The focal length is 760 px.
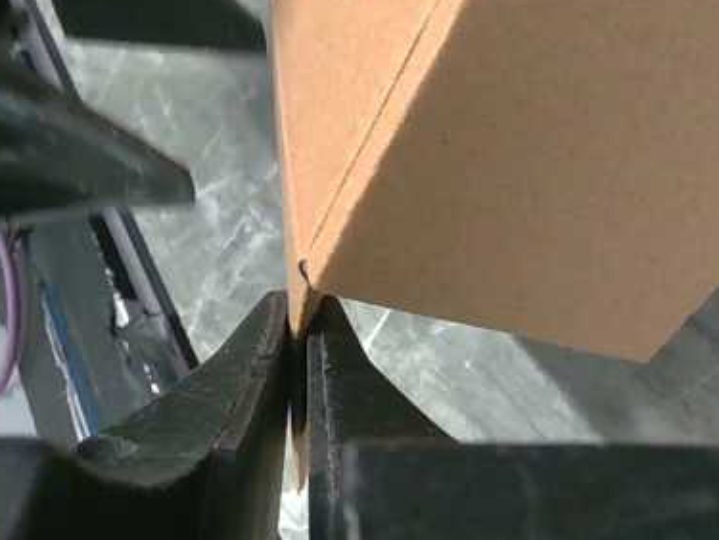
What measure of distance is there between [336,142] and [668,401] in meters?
0.103

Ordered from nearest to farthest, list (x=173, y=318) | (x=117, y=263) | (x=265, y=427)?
(x=265, y=427), (x=173, y=318), (x=117, y=263)

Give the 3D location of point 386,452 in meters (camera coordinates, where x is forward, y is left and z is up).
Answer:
(0.034, -0.001, -0.008)

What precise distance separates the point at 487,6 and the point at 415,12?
0.017 m

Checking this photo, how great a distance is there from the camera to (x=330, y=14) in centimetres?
15.3

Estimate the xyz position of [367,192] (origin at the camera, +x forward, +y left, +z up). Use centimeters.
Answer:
(10.8, -0.1, 1.1)

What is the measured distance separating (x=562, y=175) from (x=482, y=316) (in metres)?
0.029

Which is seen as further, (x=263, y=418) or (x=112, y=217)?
(x=112, y=217)

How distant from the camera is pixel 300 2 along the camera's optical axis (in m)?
0.184

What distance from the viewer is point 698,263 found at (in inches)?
4.63

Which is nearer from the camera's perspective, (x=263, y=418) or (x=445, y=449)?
(x=445, y=449)

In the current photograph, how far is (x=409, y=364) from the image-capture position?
232mm

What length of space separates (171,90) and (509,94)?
269 millimetres

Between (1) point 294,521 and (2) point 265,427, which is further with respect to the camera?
(2) point 265,427

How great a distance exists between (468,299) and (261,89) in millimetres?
190

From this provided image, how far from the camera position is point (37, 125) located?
7.55 inches

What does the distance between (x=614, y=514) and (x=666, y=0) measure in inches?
2.97

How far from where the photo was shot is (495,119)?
10.1 cm

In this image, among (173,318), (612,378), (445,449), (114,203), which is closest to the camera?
(445,449)

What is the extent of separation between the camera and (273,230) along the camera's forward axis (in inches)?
11.06

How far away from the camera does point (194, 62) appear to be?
325mm

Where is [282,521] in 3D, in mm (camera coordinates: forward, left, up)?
(46, 5, -15)

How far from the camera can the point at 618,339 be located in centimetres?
12.8
